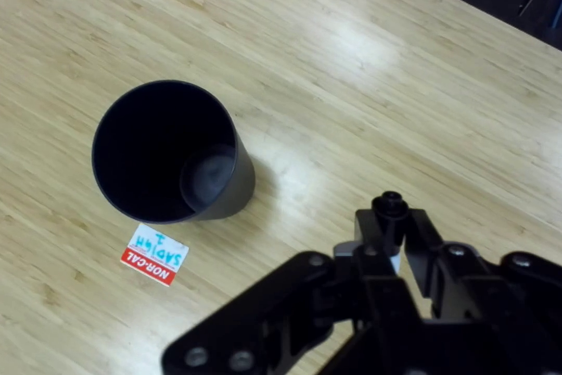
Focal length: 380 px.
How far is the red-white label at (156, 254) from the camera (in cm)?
35.2
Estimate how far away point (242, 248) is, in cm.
34.4
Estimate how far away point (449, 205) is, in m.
0.347
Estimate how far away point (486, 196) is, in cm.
34.8
